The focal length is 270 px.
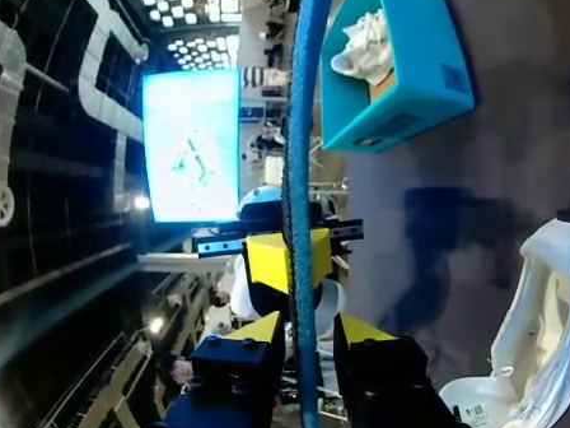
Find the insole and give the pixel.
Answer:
(304, 93)

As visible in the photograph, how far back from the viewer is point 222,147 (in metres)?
1.629

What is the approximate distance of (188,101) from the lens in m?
1.467

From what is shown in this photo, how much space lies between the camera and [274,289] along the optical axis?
233 mm

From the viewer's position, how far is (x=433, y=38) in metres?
0.285

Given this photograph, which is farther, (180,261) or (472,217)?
(180,261)

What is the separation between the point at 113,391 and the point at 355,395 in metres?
6.384

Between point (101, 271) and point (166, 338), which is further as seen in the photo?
point (166, 338)

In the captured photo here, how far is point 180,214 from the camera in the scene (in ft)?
5.908

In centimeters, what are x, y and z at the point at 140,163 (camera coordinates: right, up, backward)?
(-352.9, 120.5, -577.0)

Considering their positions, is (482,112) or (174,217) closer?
(482,112)

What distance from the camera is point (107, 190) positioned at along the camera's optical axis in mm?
4757

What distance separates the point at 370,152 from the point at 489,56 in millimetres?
404

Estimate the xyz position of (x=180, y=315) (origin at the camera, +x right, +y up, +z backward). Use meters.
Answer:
(-2.849, -2.668, -6.426)

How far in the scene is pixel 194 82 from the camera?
141.8cm

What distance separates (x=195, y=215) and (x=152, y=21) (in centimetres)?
643.0

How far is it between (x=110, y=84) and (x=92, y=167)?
1823 mm

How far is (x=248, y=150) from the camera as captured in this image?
5.121 m
